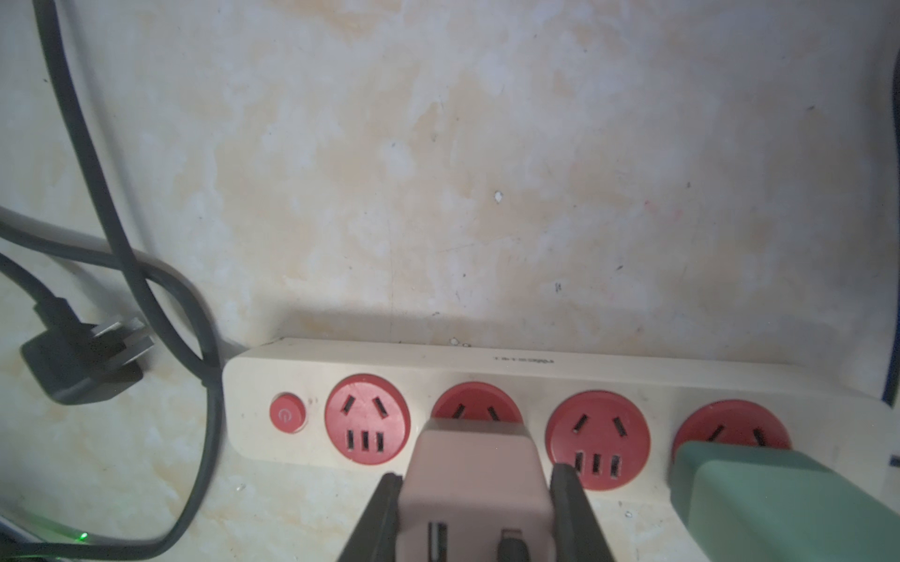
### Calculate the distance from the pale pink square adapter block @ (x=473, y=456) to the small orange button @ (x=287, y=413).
8.2 cm.

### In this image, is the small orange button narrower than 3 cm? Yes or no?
Yes.

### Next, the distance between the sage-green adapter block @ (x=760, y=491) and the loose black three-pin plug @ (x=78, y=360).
26.7 cm.

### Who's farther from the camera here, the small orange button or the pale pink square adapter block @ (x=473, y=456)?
The small orange button.

